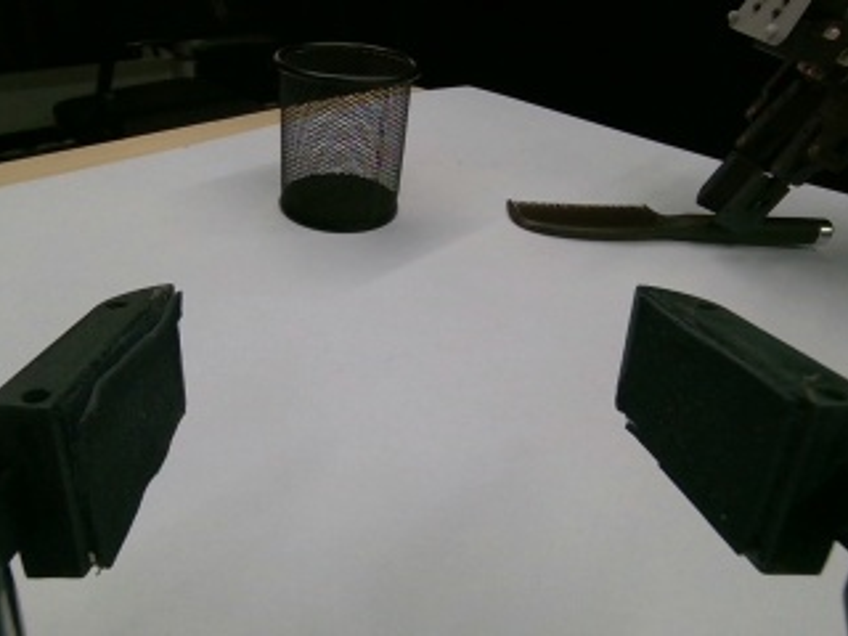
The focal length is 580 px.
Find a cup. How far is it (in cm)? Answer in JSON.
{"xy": [348, 80], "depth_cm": 31.7}
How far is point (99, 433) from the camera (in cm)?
7.4
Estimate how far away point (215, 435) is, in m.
0.23
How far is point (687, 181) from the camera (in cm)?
50.9
